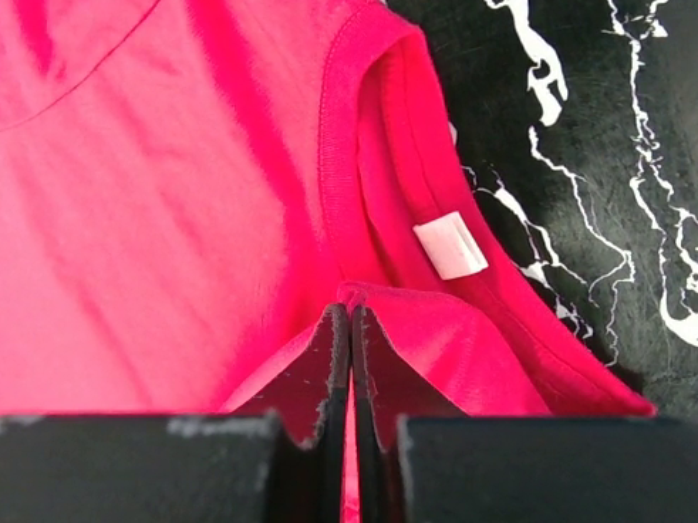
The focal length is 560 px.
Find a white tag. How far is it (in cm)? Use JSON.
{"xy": [454, 252], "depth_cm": 22.2}
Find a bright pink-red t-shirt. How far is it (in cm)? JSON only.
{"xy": [178, 145], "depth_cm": 25.8}
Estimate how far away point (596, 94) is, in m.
0.212
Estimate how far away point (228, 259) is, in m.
0.266
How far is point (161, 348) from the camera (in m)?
0.290
